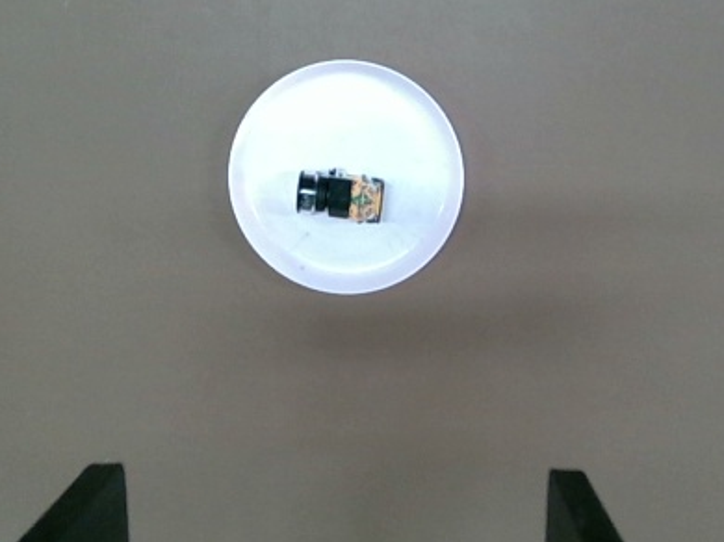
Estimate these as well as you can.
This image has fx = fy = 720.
Prompt: Please check if the white plate's width goes beyond 80 mm.
Response: Yes.

Prompt: Depth reading at the orange switch? A rough figure will do.
Response: Approximately 561 mm.

Prompt: Please compute the straight-line distance between the orange switch at (342, 199) and the white plate at (405, 132). A rough figure will do.
Response: Approximately 75 mm.

